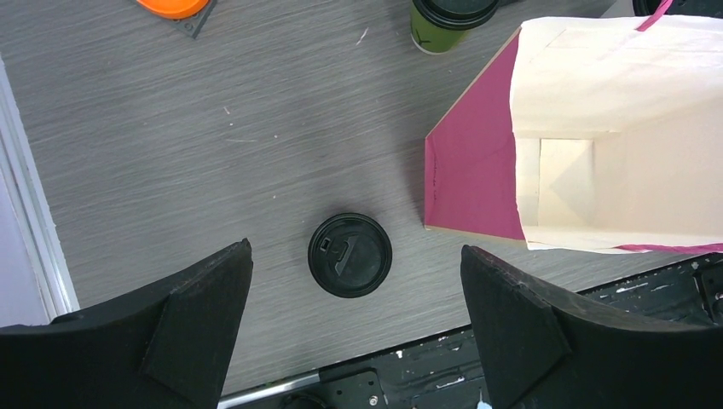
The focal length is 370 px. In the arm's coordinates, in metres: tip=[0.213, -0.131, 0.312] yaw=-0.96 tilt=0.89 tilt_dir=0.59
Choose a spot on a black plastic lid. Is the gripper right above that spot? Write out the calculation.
Black plastic lid: at (455, 20)
Where the gripper would land: (353, 227)
Offset right in the picture ≈ 0.095 m
Offset up in the picture ≈ 0.193 m
Picture right, in the arm's axes = (cos(yaw), sin(yaw)) = (cos(-0.96), sin(-0.96)) = (0.574, -0.819)
Picture up, in the arm's axes = (-sin(yaw), cos(yaw)) = (0.819, 0.574)
Move = offset right × picture right + offset up × picture up = 0.095 × (0.574, -0.819) + 0.193 × (0.819, 0.574) = (0.213, 0.033) m
Target = tip + move = (0.213, -0.131) + (0.213, 0.033) = (0.426, -0.098) m
Distance to move = √(0.213² + 0.033²) = 0.216 m
Lined up (within 0.02 m)? 0.216 ≥ 0.02, so no
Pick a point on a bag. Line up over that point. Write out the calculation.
Bag: at (573, 149)
Where the gripper would land: (353, 227)
Offset right in the picture ≈ 0.270 m
Offset up in the picture ≈ 0.094 m
Picture right, in the arm's axes = (cos(yaw), sin(yaw)) = (cos(-0.96), sin(-0.96)) = (0.574, -0.819)
Picture up, in the arm's axes = (-sin(yaw), cos(yaw)) = (0.819, 0.574)
Move = offset right × picture right + offset up × picture up = 0.270 × (0.574, -0.819) + 0.094 × (0.819, 0.574) = (0.232, -0.167) m
Target = tip + move = (0.213, -0.131) + (0.232, -0.167) = (0.445, -0.298) m
Distance to move = √(0.232² + (-0.167)²) = 0.286 m
Lined up before moving (within 0.02 m)? 0.286 ≥ 0.02, so no
